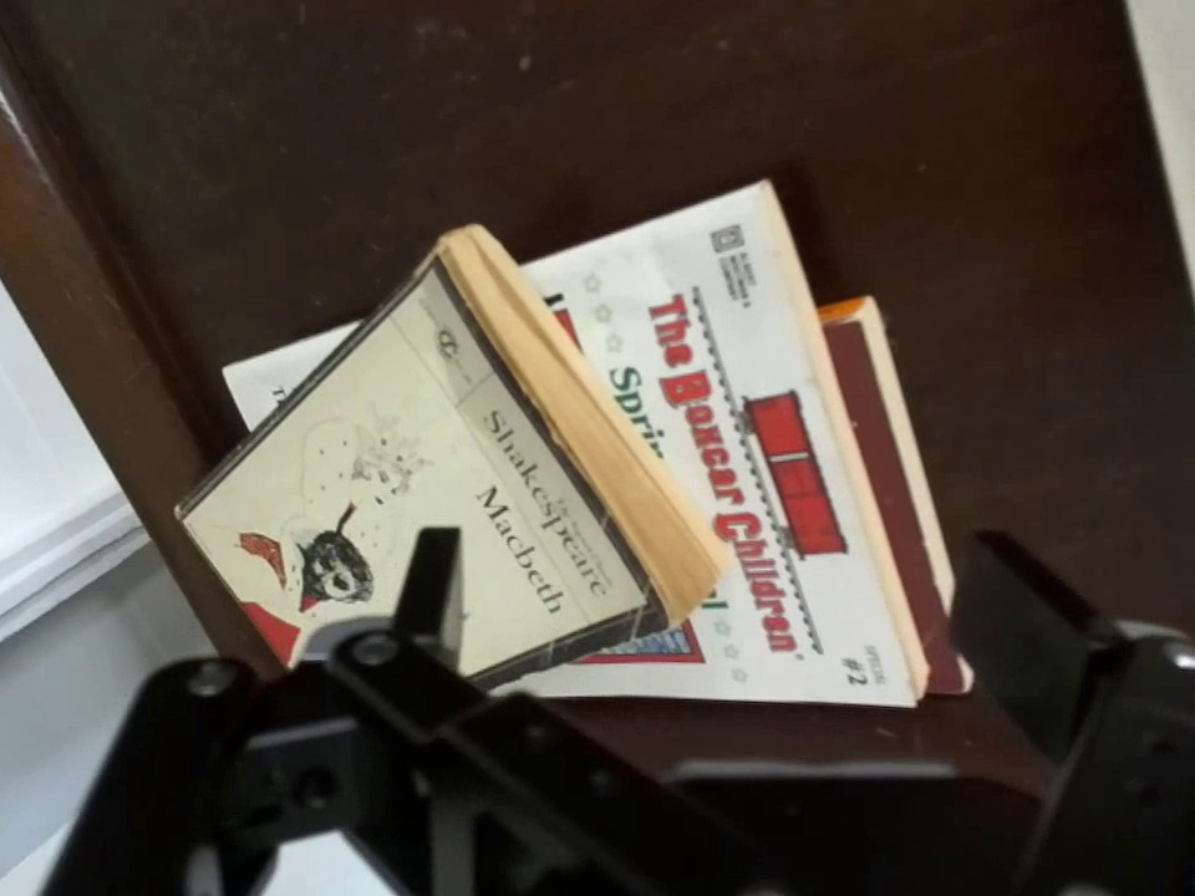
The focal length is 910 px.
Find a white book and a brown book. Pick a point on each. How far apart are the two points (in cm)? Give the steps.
White book: at (725, 422), depth ~ 21.5 cm
Brown book: at (879, 473), depth ~ 21.1 cm
Gap in the image plane ~ 3.7 cm
Depth gap = 21.5 - 21.1 = 0.4 cm
Total distance = sqrt(gap in the image plane**2 + depth gap**2) = sqrt(3.7**2 + 0.4**2) = 3.7 cm
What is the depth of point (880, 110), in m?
0.194
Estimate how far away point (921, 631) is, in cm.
22.2
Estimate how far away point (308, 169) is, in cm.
27.7
